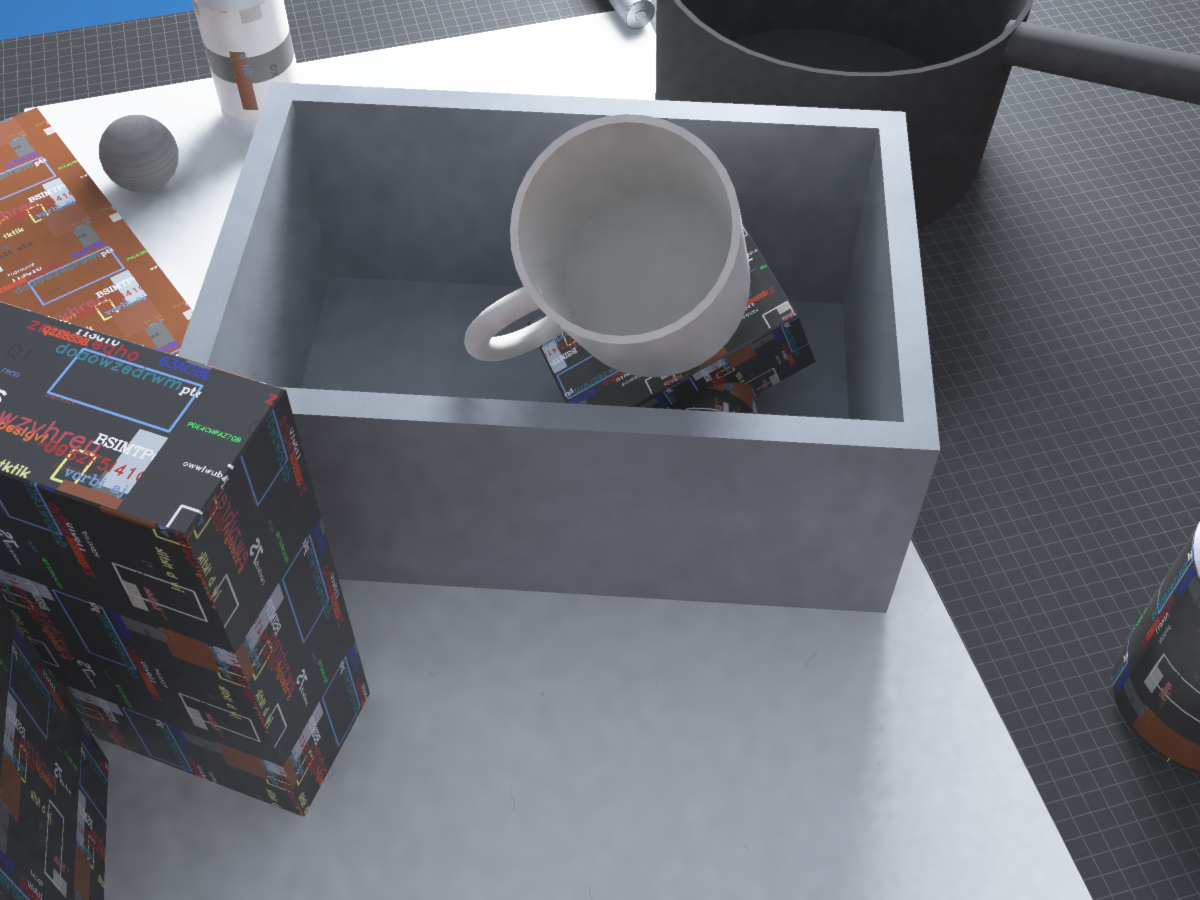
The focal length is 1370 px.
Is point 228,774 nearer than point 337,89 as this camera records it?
Yes

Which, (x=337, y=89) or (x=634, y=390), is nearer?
(x=634, y=390)

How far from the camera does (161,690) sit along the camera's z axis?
50.1 centimetres

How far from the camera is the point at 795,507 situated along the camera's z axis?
1.823 ft

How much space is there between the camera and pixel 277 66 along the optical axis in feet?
2.548

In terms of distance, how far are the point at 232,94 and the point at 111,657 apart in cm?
40.3

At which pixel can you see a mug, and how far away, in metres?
(624, 250), 0.608 metres

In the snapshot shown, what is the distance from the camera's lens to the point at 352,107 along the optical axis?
0.646 metres

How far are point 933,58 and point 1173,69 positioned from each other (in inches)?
8.37

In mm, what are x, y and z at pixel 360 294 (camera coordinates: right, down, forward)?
(-127, -83, 729)

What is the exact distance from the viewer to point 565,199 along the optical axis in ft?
1.841

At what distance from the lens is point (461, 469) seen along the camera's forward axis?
551mm

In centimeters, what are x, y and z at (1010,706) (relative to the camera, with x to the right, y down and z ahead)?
(17.6, 11.0, 58.9)

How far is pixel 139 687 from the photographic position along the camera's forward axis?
0.507m

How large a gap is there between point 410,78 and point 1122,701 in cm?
54.5

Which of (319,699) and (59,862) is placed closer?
(59,862)

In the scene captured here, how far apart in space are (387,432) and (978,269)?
0.372 m

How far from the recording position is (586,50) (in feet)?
2.833
